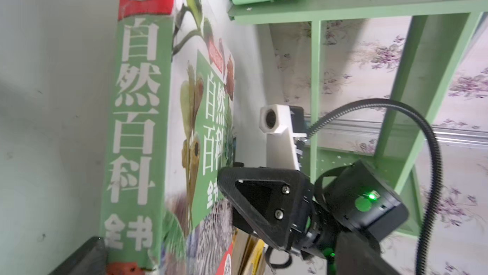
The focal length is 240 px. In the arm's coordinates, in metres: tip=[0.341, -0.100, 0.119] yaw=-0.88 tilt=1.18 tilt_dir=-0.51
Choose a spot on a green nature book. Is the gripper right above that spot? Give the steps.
Green nature book: pixel (165, 232)
Going straight down, the gripper lands at: (171, 234)
Error right in the image ≈ -0.005 m
Error up in the image ≈ 0.005 m
Image right, in the arm's axes = (cos(yaw), sin(yaw)) = (cos(-0.88), sin(-0.88)) = (0.637, -0.771)
Image up, in the arm's axes = (-sin(yaw), cos(yaw)) = (0.771, 0.637)
Move = error right · image right + error up · image up = -0.005 · (0.637, -0.771) + 0.005 · (0.771, 0.637) = (0.001, 0.007) m
Target = tip + move = (0.341, -0.100) + (0.001, 0.007) = (0.342, -0.093) m
Distance to move = √(0.001² + 0.007²) = 0.007 m
Lined up (within 0.02 m)? 0.007 < 0.02, so yes
